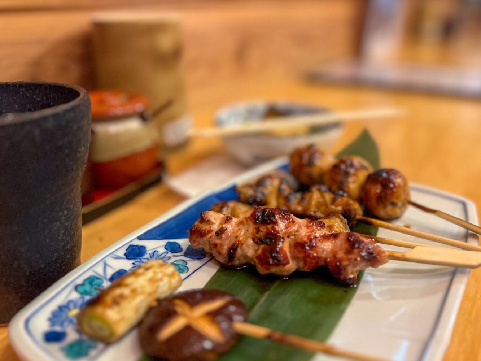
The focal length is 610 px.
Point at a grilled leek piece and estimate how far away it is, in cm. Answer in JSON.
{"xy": [128, 300], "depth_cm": 29.2}
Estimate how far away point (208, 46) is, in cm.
68.5
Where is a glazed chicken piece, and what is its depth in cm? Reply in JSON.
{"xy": [284, 243], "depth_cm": 33.1}
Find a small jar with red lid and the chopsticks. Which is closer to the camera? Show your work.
Small jar with red lid: pixel (121, 138), depth ≈ 43.1 cm
Chopsticks: pixel (297, 121), depth ≈ 50.9 cm
Compare the depths: 43.1 < 50.9
Closer: small jar with red lid
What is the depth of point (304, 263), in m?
0.328
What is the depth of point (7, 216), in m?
0.289
